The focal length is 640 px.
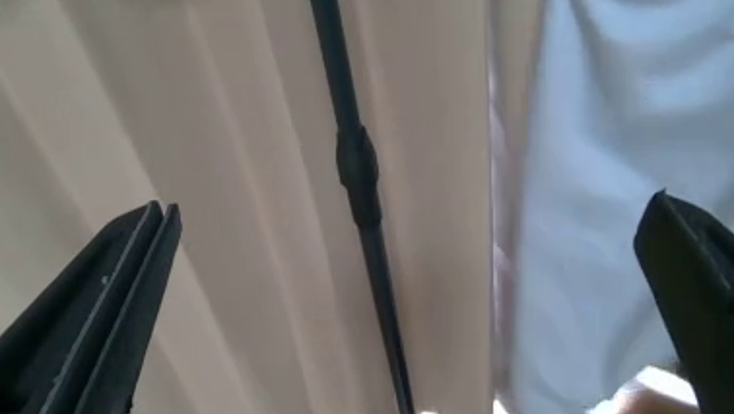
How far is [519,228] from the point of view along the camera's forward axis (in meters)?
0.84

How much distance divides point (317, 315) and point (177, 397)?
1.143ft

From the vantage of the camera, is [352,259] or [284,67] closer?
[284,67]

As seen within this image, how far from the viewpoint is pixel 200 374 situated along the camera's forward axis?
1.04 metres

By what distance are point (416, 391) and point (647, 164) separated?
645mm

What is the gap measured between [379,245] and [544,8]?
0.28m

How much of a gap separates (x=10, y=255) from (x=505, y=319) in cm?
70.9

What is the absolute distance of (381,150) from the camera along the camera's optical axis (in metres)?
0.83

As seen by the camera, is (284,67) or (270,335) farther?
(270,335)

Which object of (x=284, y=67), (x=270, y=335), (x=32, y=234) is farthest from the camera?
(x=270, y=335)

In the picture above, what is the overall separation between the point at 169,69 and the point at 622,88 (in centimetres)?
47.2

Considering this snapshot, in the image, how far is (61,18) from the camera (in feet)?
1.95

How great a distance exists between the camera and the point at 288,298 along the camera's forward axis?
0.96m

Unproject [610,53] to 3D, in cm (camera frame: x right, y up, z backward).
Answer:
(24.0, 15.1, -64.7)

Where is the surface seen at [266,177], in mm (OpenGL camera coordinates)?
(-124, 35, -789)

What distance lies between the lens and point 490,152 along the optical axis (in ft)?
2.51

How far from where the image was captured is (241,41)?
25.90 inches

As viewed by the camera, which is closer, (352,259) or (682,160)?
(682,160)

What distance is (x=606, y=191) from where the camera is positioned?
30.89 inches

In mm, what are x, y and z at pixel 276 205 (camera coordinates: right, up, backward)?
(-116, 1, -816)

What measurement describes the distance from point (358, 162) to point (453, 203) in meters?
0.32

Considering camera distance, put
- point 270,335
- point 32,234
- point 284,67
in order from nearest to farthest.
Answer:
point 284,67
point 32,234
point 270,335

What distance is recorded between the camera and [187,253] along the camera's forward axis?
826 millimetres
